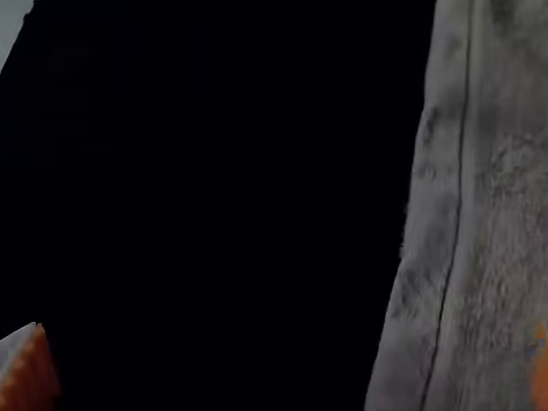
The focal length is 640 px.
Query: How far into the scene is pixel (494, 276), counting from the camera? Use a full sentence.
Result: The range from the camera to pixel (494, 276) is 16 cm.
Query: Which one is farther, camera-wise: pixel (482, 286) or pixel (436, 24)? Use a full sentence.
Result: Comparing how far pixel (482, 286) and pixel (436, 24) are from the camera, the farther is pixel (436, 24).
Query: Give me the range from the camera to pixel (490, 351). Use a full sentence.
Result: From the lens, pixel (490, 351) is about 15 cm away.
